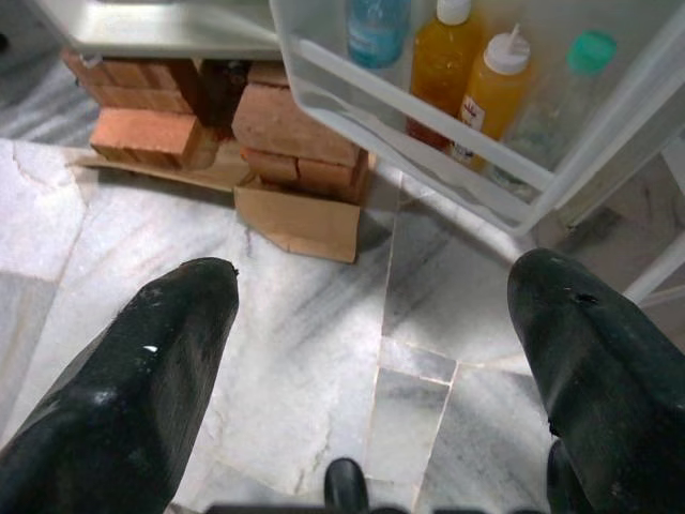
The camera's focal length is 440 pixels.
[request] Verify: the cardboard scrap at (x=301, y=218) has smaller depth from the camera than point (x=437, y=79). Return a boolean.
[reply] False
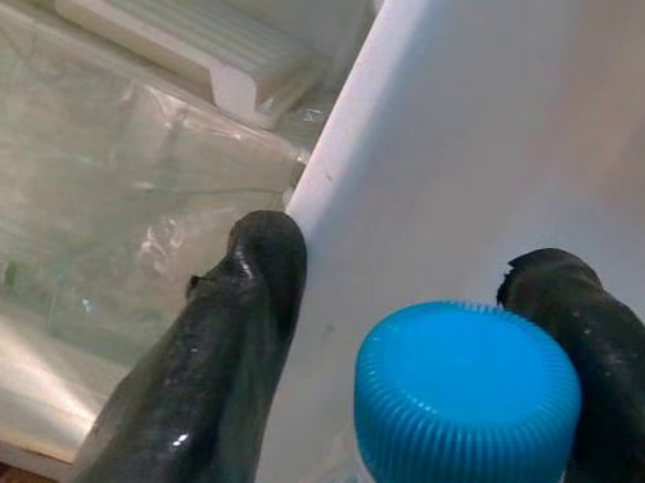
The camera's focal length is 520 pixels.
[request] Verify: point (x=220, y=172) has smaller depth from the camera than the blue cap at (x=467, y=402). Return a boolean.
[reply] False
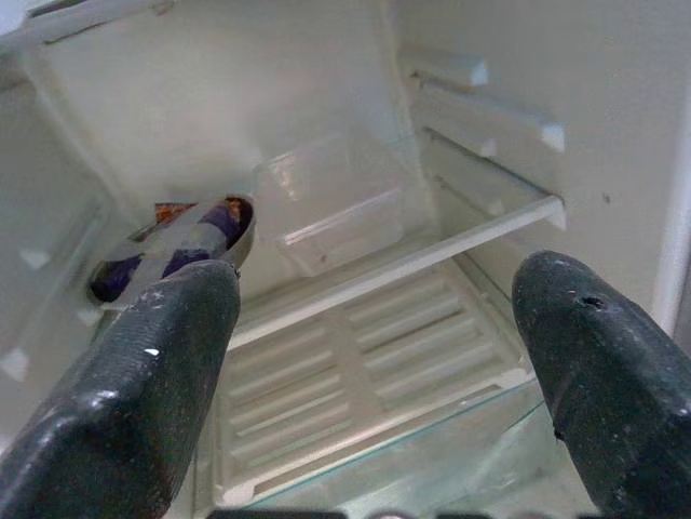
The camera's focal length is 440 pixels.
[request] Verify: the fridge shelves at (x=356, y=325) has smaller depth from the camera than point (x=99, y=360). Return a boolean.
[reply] False
